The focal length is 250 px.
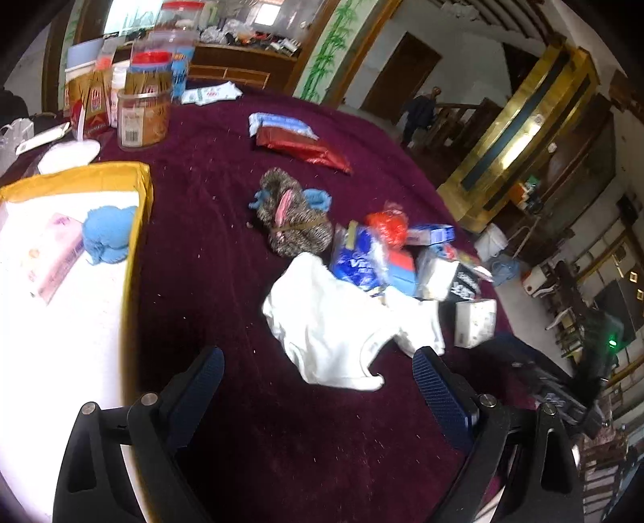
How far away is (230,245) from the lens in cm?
21.2

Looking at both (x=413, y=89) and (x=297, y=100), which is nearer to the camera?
(x=297, y=100)

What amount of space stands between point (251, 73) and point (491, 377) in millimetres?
1306

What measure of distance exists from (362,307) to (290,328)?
57 mm

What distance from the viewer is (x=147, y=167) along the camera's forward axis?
0.558 feet

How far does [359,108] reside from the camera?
389.6 centimetres

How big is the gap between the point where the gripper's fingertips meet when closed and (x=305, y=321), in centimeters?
3.5

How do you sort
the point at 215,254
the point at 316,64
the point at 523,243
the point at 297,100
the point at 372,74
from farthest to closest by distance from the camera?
the point at 372,74, the point at 523,243, the point at 316,64, the point at 297,100, the point at 215,254

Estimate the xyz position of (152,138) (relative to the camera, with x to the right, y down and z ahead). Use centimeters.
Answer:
(-22.1, -18.5, 23.5)

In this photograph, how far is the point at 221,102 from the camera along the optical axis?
0.393 meters

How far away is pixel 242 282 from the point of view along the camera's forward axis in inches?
7.77

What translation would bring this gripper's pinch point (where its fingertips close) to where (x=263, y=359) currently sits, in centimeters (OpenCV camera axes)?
(-3.9, 2.5, 3.8)

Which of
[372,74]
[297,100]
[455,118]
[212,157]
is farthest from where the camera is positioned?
[372,74]

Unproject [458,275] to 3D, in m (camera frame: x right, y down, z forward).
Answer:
(0.172, -0.002, 0.268)

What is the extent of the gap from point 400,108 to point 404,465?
529.5 centimetres

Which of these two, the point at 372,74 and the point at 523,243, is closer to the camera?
the point at 523,243

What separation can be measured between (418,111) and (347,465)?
11.131 ft

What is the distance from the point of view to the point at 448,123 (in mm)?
2620

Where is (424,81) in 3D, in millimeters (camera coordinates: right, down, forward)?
(2054, -3793, 3314)

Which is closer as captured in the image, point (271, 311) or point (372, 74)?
point (271, 311)

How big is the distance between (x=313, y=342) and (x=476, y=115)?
405.0cm

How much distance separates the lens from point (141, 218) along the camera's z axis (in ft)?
0.473

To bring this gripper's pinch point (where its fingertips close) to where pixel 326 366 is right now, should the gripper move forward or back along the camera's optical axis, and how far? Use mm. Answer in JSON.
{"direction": "forward", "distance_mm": 28}

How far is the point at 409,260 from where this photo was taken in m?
0.272

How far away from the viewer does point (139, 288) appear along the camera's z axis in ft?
0.506

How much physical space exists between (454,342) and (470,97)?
18.049 feet

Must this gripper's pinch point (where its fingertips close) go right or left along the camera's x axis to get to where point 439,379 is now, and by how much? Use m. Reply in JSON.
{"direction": "right", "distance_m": 0.047}
